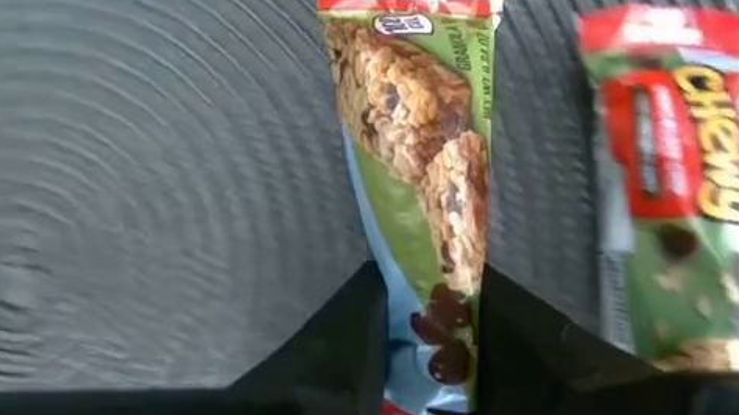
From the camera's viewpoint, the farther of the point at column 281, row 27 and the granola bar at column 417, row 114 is the point at column 281, row 27.
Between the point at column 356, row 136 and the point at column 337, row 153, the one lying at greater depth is the point at column 337, row 153.
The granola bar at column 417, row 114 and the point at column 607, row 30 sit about 52 mm from each other.
